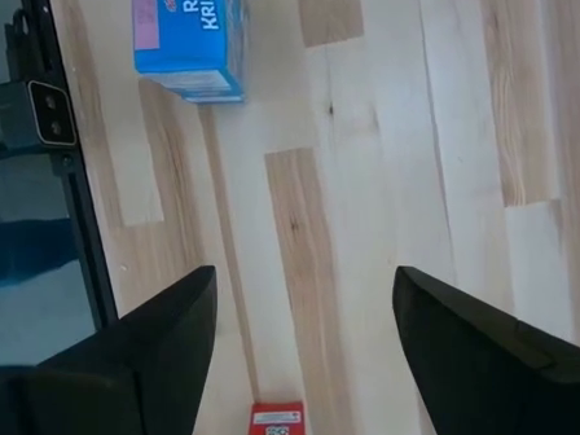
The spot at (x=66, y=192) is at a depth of 0.324 m.
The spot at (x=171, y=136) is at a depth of 0.322 m.
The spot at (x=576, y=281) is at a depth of 0.341 m.
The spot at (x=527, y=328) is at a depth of 0.073 m.
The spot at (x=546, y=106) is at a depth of 0.324 m.
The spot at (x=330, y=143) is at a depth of 0.325 m.
